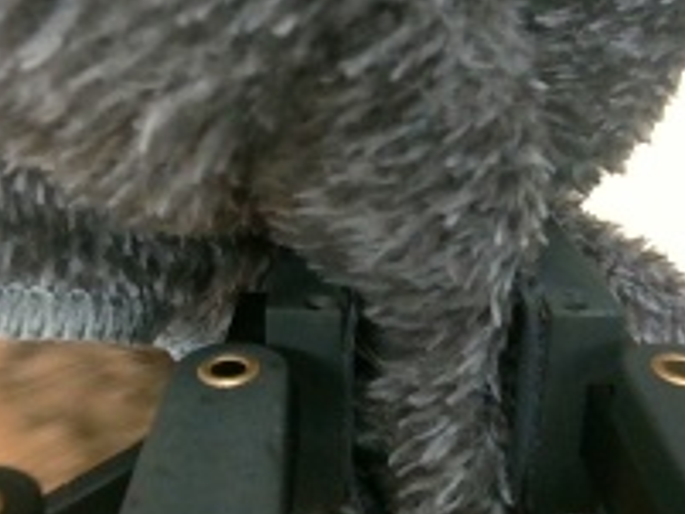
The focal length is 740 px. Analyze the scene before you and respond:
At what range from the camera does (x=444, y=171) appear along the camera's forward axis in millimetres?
74

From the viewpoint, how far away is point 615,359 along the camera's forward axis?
0.251 feet

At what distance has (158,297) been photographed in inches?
3.68

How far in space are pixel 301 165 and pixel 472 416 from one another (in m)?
0.034

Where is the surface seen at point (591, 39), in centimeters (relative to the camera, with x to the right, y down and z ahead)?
(2.8, -2.4, 8.1)

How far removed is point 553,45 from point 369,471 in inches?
2.10

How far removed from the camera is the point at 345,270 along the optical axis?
8.0cm

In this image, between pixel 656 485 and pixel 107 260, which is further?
pixel 107 260

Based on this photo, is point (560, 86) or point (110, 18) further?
point (560, 86)

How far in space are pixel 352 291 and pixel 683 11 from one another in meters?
0.047

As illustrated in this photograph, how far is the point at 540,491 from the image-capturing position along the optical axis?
82mm

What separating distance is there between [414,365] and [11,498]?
0.041 metres

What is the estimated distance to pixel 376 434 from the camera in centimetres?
8.5

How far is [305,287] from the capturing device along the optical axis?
80 millimetres

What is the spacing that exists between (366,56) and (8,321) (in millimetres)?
57

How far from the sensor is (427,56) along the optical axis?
6.9 cm

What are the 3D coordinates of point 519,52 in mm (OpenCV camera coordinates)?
(18, -21, 73)

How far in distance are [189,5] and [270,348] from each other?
0.035 meters

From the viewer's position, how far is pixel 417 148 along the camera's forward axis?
7.3 centimetres

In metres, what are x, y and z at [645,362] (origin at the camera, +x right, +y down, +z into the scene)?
(0.030, 0.010, 0.073)

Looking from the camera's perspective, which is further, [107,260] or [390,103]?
[107,260]
